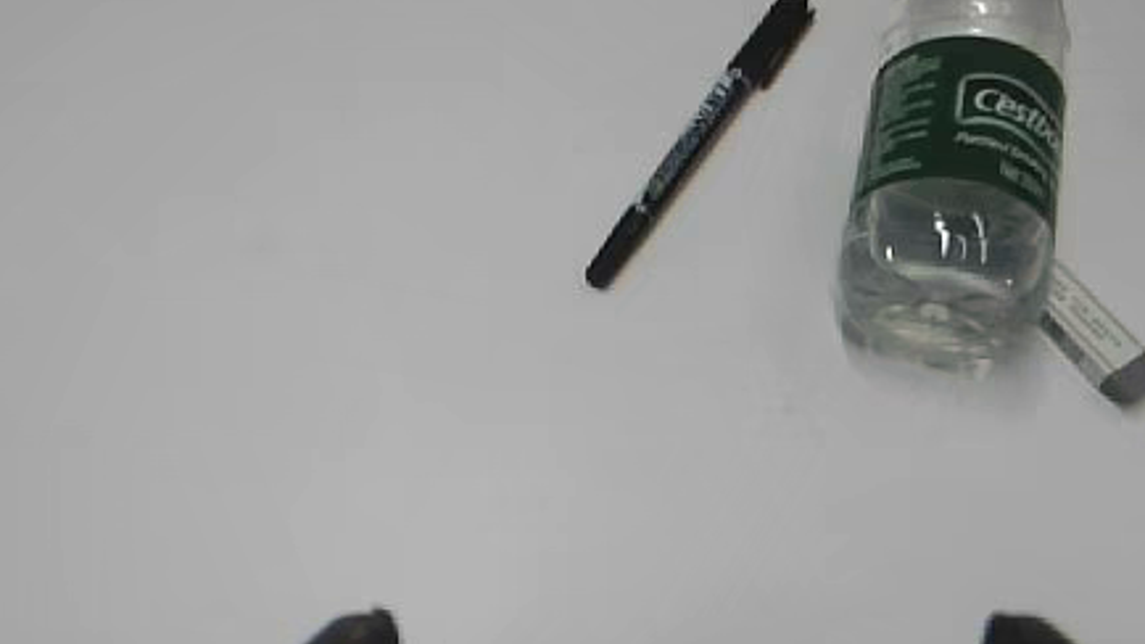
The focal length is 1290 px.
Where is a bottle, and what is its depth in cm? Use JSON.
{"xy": [948, 254], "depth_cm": 35.5}
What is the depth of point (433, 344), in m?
0.392
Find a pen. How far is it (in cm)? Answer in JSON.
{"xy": [753, 69], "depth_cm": 43.8}
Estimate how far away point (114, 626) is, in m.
0.347
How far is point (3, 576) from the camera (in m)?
0.353
